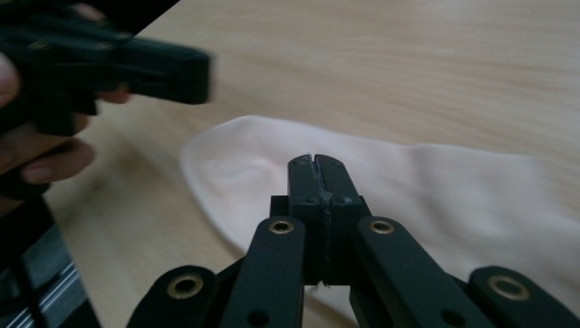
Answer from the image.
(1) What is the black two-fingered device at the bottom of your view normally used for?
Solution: It is used for gripping and picking things up.
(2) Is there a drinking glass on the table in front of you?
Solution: No, there is no drinking glass on the table.
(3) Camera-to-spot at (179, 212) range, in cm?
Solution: 19.0 cm.
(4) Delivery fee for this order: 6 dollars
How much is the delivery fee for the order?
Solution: 6 dollars
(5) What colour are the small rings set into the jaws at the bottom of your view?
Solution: Brass or gold
